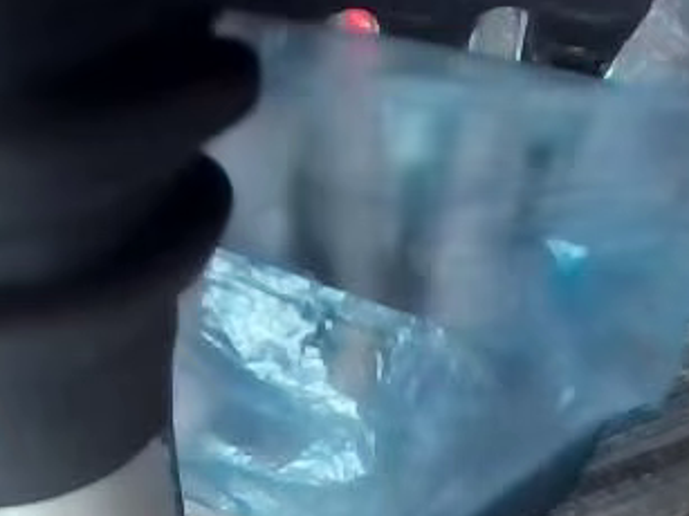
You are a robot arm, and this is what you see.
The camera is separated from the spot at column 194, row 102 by 7.4 cm.
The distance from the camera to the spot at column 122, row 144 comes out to 9.6 cm.
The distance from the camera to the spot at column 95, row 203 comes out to 9.9 cm.
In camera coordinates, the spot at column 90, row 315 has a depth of 7.2 cm.
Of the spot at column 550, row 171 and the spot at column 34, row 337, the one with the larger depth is the spot at column 550, row 171.
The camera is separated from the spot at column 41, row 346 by 7.1 cm.
